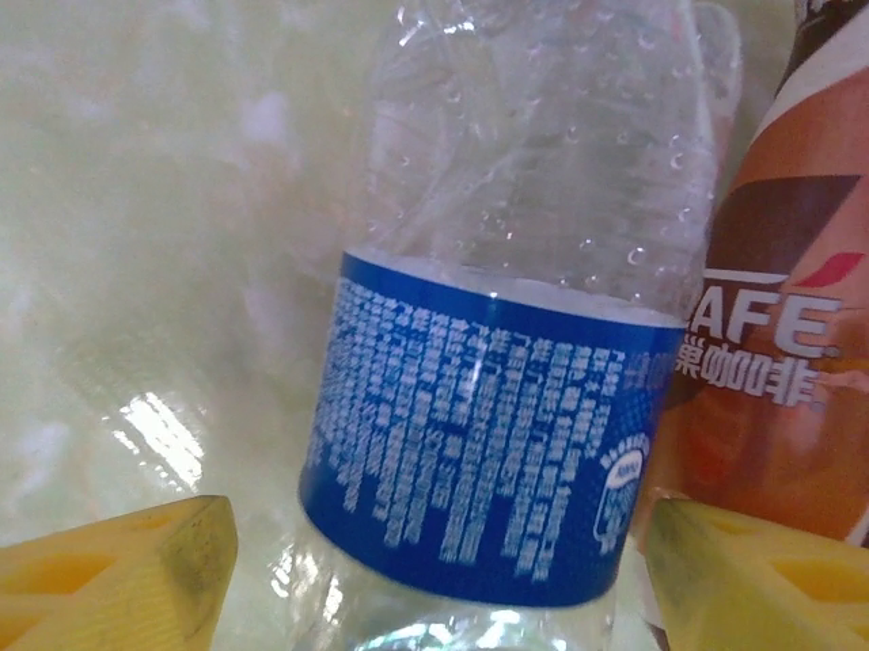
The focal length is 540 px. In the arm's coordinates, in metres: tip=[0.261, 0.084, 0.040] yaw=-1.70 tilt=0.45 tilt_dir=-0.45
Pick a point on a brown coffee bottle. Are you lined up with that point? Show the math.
Brown coffee bottle: at (781, 312)
Spot straight below the gripper: (440, 491)
Offset right in the picture ≈ 0.051 m
Offset up in the picture ≈ 0.033 m
Picture right, in the arm's axes = (cos(yaw), sin(yaw)) = (cos(-1.70), sin(-1.70)) = (-0.129, -0.992)
Picture up, in the arm's axes = (-sin(yaw), cos(yaw)) = (0.992, -0.129)
Move = offset right × picture right + offset up × picture up = 0.051 × (-0.129, -0.992) + 0.033 × (0.992, -0.129) = (0.026, -0.055) m
Target = tip + move = (0.261, 0.084) + (0.026, -0.055) = (0.287, 0.029) m
Distance to move = √(0.026² + (-0.055)²) = 0.061 m
Lined up (within 0.02 m)? 0.061 ≥ 0.02, so no
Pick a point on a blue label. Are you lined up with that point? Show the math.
Blue label: at (489, 463)
Spot straight below the gripper: (440, 491)
Offset right in the picture ≈ 0.003 m
Offset up in the picture ≈ 0.014 m
Picture right, in the arm's axes = (cos(yaw), sin(yaw)) = (cos(-1.70), sin(-1.70)) = (-0.129, -0.992)
Picture up, in the arm's axes = (-sin(yaw), cos(yaw)) = (0.992, -0.129)
Move = offset right × picture right + offset up × picture up = 0.003 × (-0.129, -0.992) + 0.014 × (0.992, -0.129) = (0.014, -0.005) m
Target = tip + move = (0.261, 0.084) + (0.014, -0.005) = (0.275, 0.079) m
Distance to move = √(0.014² + (-0.005)²) = 0.015 m
Lined up (within 0.02 m)? 0.015 < 0.02, so yes
